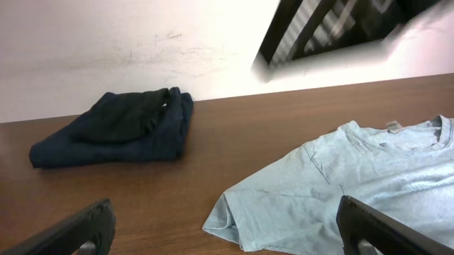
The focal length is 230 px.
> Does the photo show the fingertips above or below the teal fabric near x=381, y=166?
In the photo, the fingertips are below the teal fabric near x=381, y=166.
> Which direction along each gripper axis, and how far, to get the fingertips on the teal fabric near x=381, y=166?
In the end effector's own frame, reaching the teal fabric near x=381, y=166 takes a move of 23.8 cm right, 13.7 cm down and 22.0 cm forward.
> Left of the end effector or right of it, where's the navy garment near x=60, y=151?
It's left for the navy garment near x=60, y=151.
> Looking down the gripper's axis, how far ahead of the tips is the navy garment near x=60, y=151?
I'd say 26.5 cm.
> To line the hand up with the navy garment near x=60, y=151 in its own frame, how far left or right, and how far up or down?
Move the gripper 28.9 cm left and 13.9 cm down.
